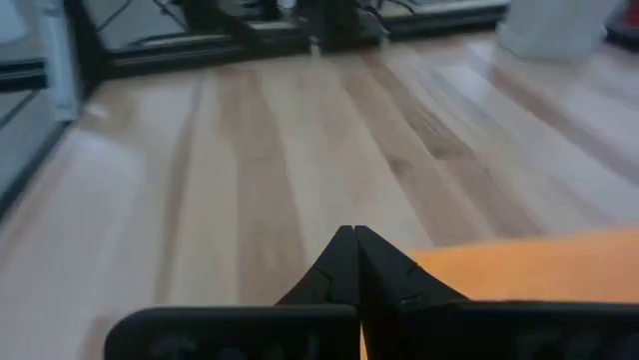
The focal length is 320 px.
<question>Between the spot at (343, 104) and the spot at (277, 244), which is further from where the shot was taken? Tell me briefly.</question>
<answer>The spot at (343, 104) is more distant.</answer>
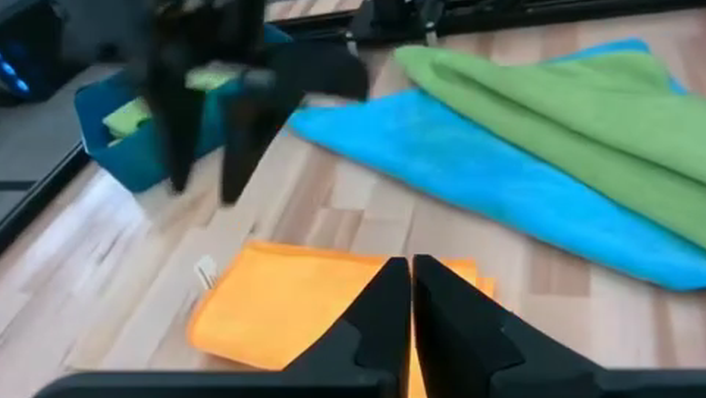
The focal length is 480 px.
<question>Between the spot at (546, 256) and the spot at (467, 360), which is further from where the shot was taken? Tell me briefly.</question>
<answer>The spot at (546, 256) is more distant.</answer>
